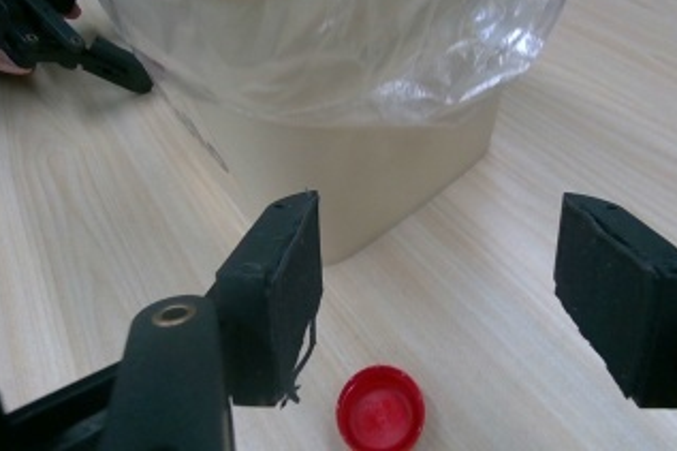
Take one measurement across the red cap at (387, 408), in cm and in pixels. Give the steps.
True size ≈ 3.3 cm
Edge pixels: (336, 408), (423, 408)
Size in the image = 423 - 336 = 87 px
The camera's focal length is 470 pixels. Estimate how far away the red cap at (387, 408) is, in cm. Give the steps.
Distance from the camera = focal length * true size / size in the image = 470 * 3.3 / 87 = 17.8 cm
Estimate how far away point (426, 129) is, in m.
0.199
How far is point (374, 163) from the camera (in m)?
0.188
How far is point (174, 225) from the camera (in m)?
0.241
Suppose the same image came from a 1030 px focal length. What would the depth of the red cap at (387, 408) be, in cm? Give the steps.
Distance from the camera = focal length * true size / size in the image = 1030 * 3.3 / 87 = 39.1 cm
